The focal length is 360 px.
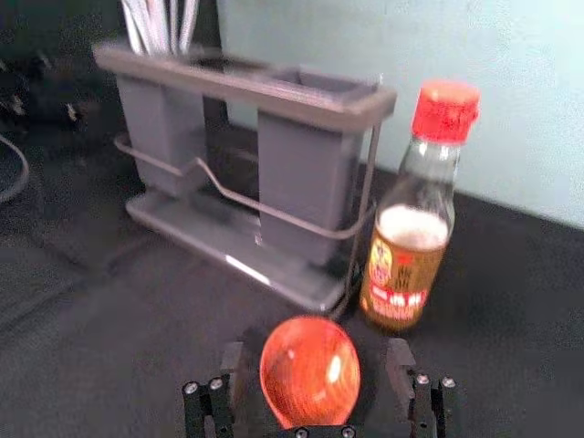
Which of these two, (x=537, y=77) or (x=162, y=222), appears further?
(x=537, y=77)

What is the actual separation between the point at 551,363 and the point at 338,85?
0.245m

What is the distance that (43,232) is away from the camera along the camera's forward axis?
345mm

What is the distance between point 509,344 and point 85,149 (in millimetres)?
541

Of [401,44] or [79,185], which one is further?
[401,44]

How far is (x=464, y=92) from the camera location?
183mm

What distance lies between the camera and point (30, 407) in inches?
8.55

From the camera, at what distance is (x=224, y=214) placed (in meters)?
0.363

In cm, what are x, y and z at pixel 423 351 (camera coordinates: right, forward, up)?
(9.5, 25.6, -9.5)

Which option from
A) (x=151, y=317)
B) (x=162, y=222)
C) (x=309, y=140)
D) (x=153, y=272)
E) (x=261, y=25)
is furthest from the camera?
(x=261, y=25)

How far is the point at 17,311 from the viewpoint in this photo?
10.69 inches

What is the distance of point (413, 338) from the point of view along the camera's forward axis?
0.866ft

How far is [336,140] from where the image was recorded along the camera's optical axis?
20.3cm

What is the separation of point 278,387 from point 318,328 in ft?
0.145

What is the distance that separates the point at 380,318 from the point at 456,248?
145mm

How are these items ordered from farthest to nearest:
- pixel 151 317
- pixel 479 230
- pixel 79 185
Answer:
pixel 79 185 → pixel 479 230 → pixel 151 317

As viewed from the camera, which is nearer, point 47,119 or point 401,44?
point 47,119

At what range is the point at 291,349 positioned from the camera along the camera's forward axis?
23.1 centimetres

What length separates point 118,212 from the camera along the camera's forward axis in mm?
375

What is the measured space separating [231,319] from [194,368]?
43 millimetres

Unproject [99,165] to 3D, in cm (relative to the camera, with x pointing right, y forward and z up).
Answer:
(-24.6, 45.8, 7.0)

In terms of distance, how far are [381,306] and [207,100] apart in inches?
32.54

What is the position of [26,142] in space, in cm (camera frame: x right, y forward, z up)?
(-37.5, 50.4, 10.9)
